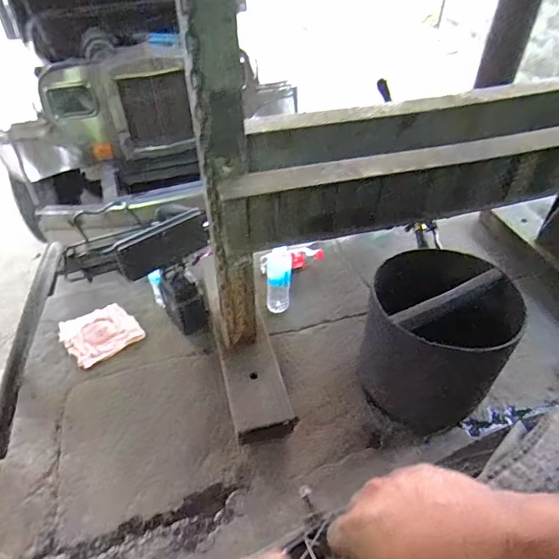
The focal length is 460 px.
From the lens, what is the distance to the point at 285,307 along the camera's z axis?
1276 mm

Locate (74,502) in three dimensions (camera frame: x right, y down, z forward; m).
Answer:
(-0.409, 0.444, 0.914)

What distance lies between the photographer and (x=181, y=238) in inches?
43.47

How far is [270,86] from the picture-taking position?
2.616m

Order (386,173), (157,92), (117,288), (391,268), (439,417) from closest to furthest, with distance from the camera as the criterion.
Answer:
(386,173) → (439,417) → (391,268) → (117,288) → (157,92)

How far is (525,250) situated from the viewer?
139.8 centimetres

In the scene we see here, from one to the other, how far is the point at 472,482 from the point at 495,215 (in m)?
1.395

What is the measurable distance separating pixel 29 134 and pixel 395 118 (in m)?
1.944

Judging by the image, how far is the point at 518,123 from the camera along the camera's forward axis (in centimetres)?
108.5

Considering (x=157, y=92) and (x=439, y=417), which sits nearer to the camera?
(x=439, y=417)

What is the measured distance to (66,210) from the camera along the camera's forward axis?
81.54 inches

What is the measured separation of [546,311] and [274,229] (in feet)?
2.803

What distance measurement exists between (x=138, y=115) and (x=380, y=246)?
5.083 ft

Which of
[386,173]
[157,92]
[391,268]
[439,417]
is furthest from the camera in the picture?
[157,92]

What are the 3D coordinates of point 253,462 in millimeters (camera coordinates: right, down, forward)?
(-54, 388, 973)

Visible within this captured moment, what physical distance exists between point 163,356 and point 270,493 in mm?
435

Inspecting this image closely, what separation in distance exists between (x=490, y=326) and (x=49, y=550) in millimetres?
948

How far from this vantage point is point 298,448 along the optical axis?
3.277 feet

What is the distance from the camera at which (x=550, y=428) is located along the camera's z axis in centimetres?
43.8

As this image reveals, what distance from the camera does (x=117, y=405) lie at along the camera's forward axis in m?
1.074

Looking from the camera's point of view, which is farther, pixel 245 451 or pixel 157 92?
pixel 157 92

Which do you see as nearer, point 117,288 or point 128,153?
point 117,288

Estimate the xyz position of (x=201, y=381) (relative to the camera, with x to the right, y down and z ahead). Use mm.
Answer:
(-187, 245, 1103)
